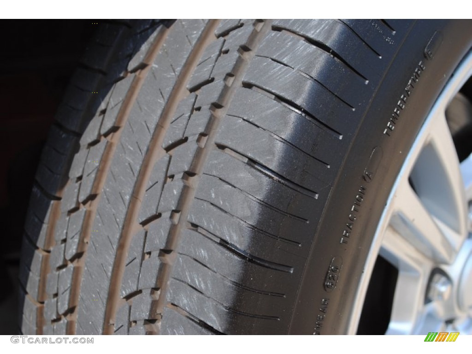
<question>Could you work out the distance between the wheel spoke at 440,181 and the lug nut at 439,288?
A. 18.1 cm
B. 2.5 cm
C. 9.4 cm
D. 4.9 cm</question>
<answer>C. 9.4 cm</answer>
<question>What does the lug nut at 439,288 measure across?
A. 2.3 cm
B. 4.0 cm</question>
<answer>A. 2.3 cm</answer>
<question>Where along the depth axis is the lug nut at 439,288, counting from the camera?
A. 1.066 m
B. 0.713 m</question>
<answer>B. 0.713 m</answer>
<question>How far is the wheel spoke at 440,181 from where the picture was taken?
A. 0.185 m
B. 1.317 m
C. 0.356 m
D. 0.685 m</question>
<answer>D. 0.685 m</answer>
